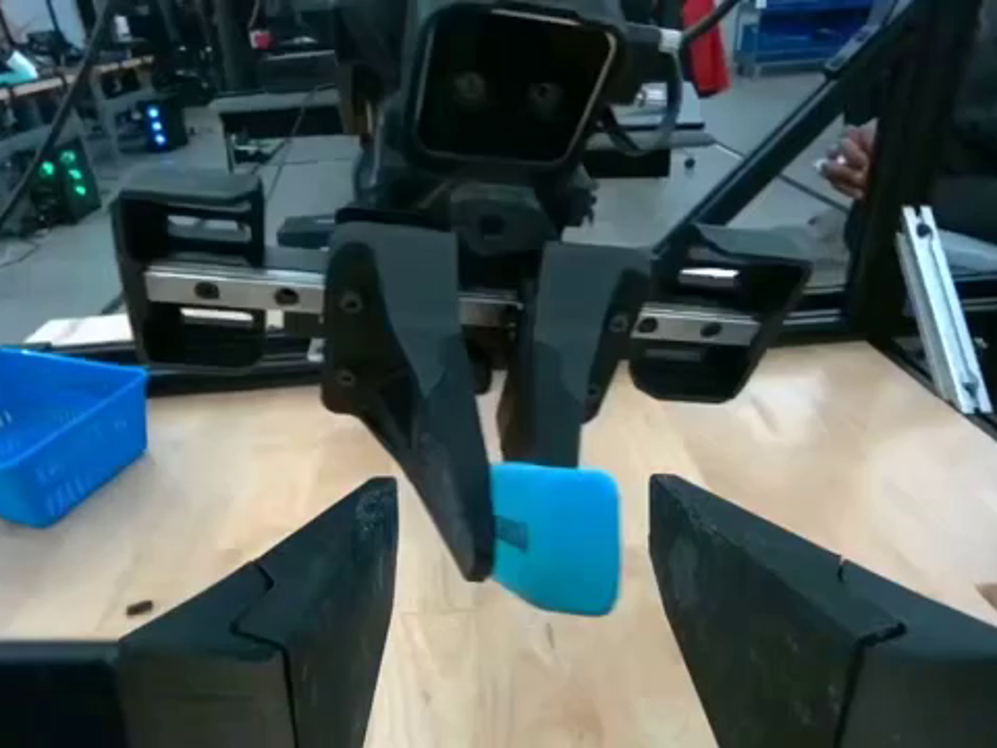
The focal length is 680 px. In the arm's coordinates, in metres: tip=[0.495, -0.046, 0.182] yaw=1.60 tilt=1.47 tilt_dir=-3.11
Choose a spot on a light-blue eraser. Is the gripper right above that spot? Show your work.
Light-blue eraser: at (555, 501)
Where the gripper would land: (518, 498)
Error right in the image: about 0.005 m
Error up in the image: about -0.011 m
Image right, in the arm's axes = (cos(yaw), sin(yaw)) = (cos(1.60), sin(1.60)) = (-0.029, 1.000)
Image up, in the arm's axes = (-sin(yaw), cos(yaw)) = (-1.000, -0.029)
Move = error right * image right + error up * image up = 0.005 * (-0.029, 1.000) + (-0.011) * (-1.000, -0.029) = (0.011, 0.005) m
Goal = tip + move = (0.495, -0.046) + (0.011, 0.005) = (0.506, -0.041) m
Length of the move = sqrt(0.011^2 + 0.005^2) = 0.012 m
Lined up (within 0.02 m)? 0.012 < 0.02, so yes
